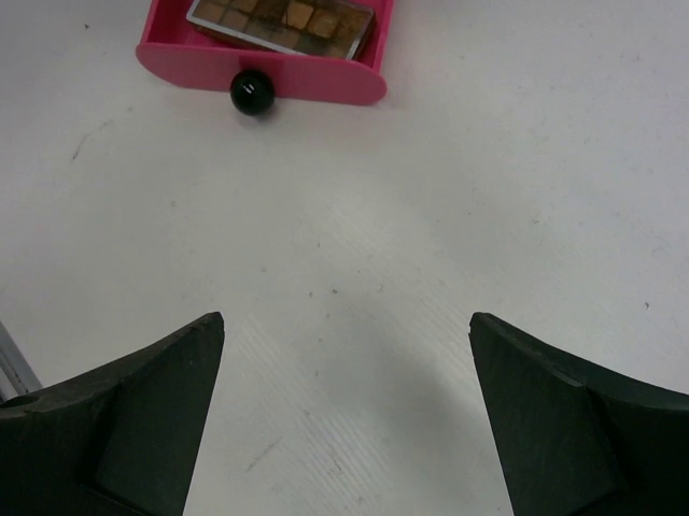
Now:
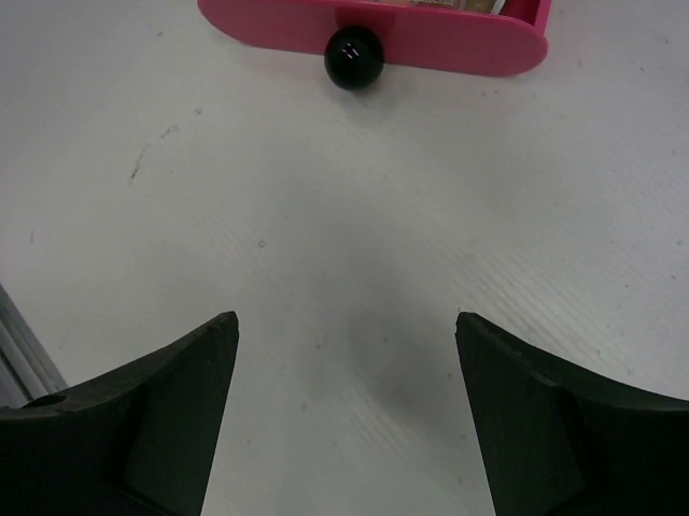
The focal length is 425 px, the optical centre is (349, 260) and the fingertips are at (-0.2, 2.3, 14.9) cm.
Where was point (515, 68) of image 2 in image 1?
[369, 100]
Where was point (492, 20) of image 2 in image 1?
[347, 64]
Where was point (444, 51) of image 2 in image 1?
[316, 86]
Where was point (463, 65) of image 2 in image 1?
[333, 96]
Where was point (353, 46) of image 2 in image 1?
[250, 83]
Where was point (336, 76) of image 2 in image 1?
[240, 106]
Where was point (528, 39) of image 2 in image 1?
[373, 79]
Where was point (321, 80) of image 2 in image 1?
[230, 110]
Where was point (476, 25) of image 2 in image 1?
[337, 68]
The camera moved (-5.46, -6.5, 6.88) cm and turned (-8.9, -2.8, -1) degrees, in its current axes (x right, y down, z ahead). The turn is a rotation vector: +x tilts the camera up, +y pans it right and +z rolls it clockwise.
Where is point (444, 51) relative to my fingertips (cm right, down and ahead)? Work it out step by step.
Same point in image 1: (316, 86)
Lens distortion: small
With the camera's turn undone = (316, 86) rotated by (8.9, 2.8, 1) degrees = (339, 3)
Parallax in x = 339 - 444 = -105 px
Pixels from centre = 339 - 349 = -10 px
Depth = (focal length × move right - pixels from centre × move ahead) / parallax = (425 × (-5.46) - (-10) × 6.88) / (-105) = (-2320.5 - (-68.8)) / (-105) = -2251.7 / (-105) = 21.4 cm
Right of the camera ≈ 4.8 cm
Down from the camera ≈ -10.7 cm
From the fingertips = (right, down, depth) - fingertips = (4.8, -10.7, 21.4) - (-0.2, 2.3, 14.9) = (5.0, -13.0, 6.5) cm
Is that point where the fingertips would close? no
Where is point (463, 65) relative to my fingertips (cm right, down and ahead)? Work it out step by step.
Same point in image 1: (333, 96)
Lens distortion: small
With the camera's turn undone = (333, 96) rotated by (8.9, 2.8, 1) degrees = (357, 15)
Parallax in x = 357 - 463 = -106 px
Pixels from centre = 357 - 349 = 8 px
Depth = (focal length × move right - pixels from centre × move ahead) / parallax = (425 × (-5.46) - 8 × 6.88) / (-106) = (-2320.5 - 55.04) / (-106) = -2375.54 / (-106) = 22.4 cm
Right of the camera ≈ 6.1 cm
Down from the camera ≈ -10.5 cm
From the fingertips = (right, down, depth) - fingertips = (6.1, -10.5, 22.4) - (-0.2, 2.3, 14.9) = (6.3, -12.8, 7.5) cm
Is that point where the fingertips would close? no
